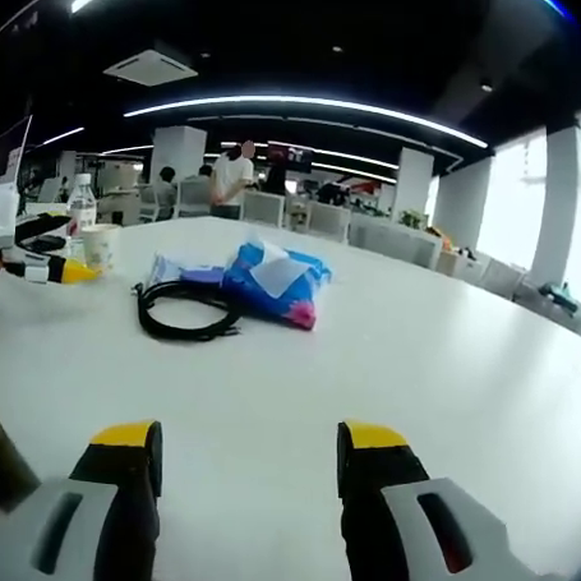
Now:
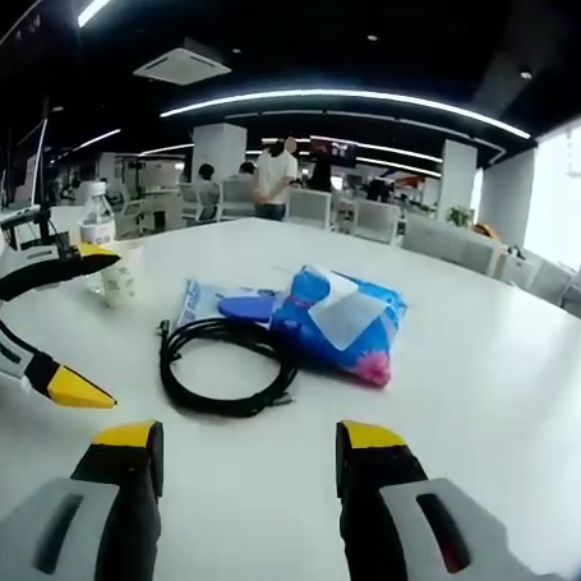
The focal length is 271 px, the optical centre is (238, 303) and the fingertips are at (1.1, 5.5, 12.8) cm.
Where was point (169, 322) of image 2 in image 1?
[142, 284]
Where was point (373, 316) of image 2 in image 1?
[299, 273]
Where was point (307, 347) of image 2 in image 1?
[249, 298]
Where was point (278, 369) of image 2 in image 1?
[226, 313]
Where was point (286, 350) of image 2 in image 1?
[234, 303]
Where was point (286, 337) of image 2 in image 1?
[234, 292]
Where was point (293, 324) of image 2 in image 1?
[238, 281]
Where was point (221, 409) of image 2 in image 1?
[183, 336]
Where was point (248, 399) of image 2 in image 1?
[204, 328]
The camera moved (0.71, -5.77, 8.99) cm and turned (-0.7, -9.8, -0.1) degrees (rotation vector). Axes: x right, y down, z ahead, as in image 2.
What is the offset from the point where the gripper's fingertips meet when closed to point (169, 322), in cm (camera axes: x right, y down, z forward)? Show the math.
In image 1: (142, 284)
Lens distortion: small
With the camera's turn undone = (142, 284) rotated by (0.7, 9.8, 0.1) degrees = (192, 281)
Disparity in y = 281 − 322 = -41 px
Pixels from centre = 281 − 303 = -22 px
Depth = (focal length × move down − pixels from centre × move ahead) / disparity = (271 × (-5.77) − (-22) × 8.99) / (-41) = (-1563.67 − (-197.78)) / (-41) = -1365.89 / (-41) = 33.3 cm
Right of the camera ≈ -8.7 cm
Down from the camera ≈ 2.4 cm
From the fingertips = (right, down, depth) − fingertips = (-8.7, 2.4, 33.3) − (1.1, 5.5, 12.8) = (-9.8, -3.1, 20.5) cm
If I closed now, would that point be between the fingertips? no
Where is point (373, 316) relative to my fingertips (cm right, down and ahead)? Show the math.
In image 1: (299, 273)
Lens distortion: noticeable, but triangulation still works here
With the camera's turn undone = (299, 273) rotated by (0.7, 9.8, 0.1) degrees = (350, 268)
Disparity in y = 268 − 316 = -48 px
Pixels from centre = 268 − 303 = -35 px
Depth = (focal length × move down − pixels from centre × move ahead) / disparity = (271 × (-5.77) − (-35) × 8.99) / (-48) = (-1563.67 − (-314.65)) / (-48) = -1249.02 / (-48) = 26.0 cm
Right of the camera ≈ 14.2 cm
Down from the camera ≈ 1.3 cm
From the fingertips = (right, down, depth) − fingertips = (14.2, 1.3, 26.0) − (1.1, 5.5, 12.8) = (13.1, -4.2, 13.2) cm
If I closed now, would that point be between the fingertips? no
